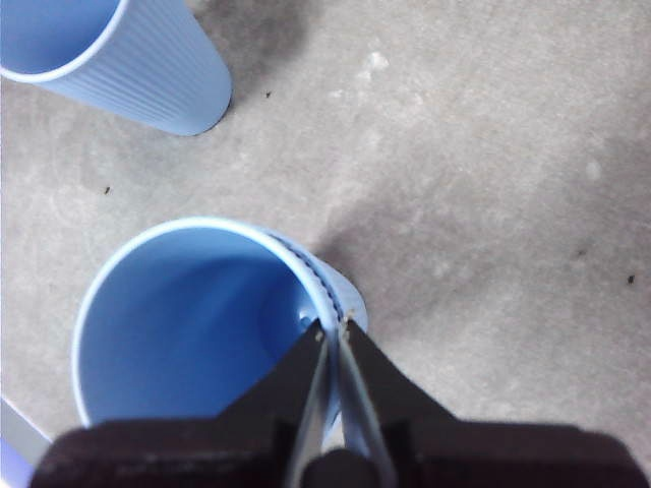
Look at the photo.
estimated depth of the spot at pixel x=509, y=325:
23 cm
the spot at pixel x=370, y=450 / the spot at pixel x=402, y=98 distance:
21 cm
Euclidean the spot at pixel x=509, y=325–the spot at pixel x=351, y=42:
18 cm
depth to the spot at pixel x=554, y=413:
22 cm
